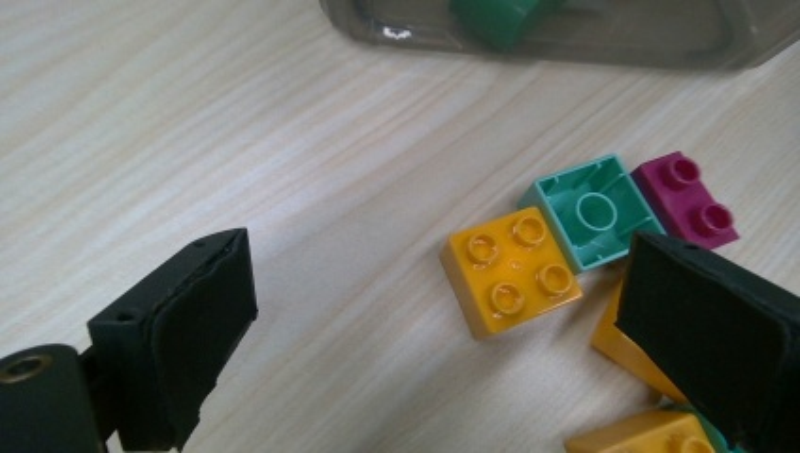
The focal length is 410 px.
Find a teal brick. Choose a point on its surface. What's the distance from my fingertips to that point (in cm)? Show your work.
Where the fingertips would meet: at (434, 253), depth ≈ 11.4 cm
Teal brick: at (591, 210), depth ≈ 13.3 cm
Ahead = object depth - fingertip depth = 13.3 - 11.4 = 1.9 cm
Right of the fingertips ≈ 5.3 cm
Down from the fingertips ≈ -1.3 cm
Total distance = √(ahead² + right² + down²) = √(1.9² + 5.3² + (-1.3)²) = 5.8 cm
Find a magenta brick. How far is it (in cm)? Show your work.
Location: (685, 197)
Edge pixels: (656, 159), (716, 248)
Apparent size = √((716 - 656)² + (248 - 159)²) = 107 px
Physical size ≈ 3.2 cm
Depth = focal length · physical size / apparent size = 410 · 3.2 / 107 = 12.3 cm
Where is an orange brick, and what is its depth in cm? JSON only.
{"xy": [510, 270], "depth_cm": 12.3}
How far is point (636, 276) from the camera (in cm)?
8.6
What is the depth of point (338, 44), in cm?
17.4
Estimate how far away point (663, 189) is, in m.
0.126
